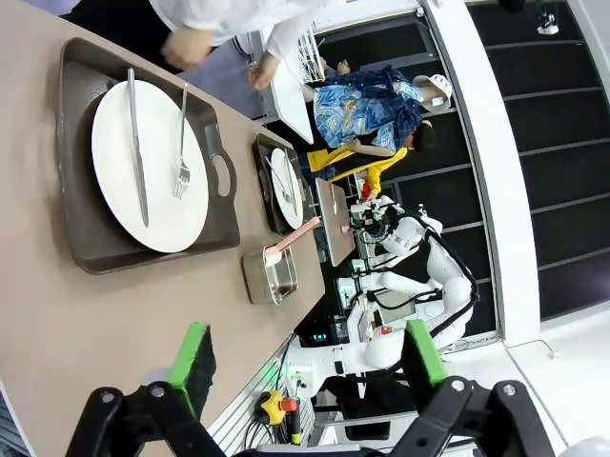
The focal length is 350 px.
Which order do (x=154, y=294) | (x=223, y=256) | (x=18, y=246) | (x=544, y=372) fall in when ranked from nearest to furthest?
(x=18, y=246)
(x=154, y=294)
(x=223, y=256)
(x=544, y=372)

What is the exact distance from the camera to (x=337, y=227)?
8.540 ft

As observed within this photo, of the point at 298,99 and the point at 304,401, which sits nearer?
the point at 304,401

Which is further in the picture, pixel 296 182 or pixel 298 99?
pixel 298 99

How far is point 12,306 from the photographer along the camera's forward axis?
0.740 ft

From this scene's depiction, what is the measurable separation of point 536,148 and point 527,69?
117.6 cm

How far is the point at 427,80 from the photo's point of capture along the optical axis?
1.744m

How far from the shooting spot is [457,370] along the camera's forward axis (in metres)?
4.031

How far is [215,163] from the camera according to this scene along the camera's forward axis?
0.673 m

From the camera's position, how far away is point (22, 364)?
0.218 metres

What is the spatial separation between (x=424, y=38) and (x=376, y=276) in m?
3.924

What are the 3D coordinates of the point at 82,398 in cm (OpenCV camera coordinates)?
(-22.4, 16.7, 27.2)

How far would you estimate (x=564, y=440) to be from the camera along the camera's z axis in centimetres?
203.1

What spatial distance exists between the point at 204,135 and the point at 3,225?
44.3 cm

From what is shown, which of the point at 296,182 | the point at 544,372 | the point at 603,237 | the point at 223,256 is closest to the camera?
the point at 223,256

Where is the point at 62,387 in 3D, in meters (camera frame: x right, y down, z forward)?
(-0.233, 0.149, 0.253)

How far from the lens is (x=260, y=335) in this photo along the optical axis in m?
0.705

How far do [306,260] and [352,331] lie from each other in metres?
1.314

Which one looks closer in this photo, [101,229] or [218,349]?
[101,229]

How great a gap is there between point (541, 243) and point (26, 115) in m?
5.314

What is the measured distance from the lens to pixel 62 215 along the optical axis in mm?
305

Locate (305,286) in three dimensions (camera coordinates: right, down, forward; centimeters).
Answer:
(0.5, 16.5, 109.1)

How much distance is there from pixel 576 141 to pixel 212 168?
5.367 meters
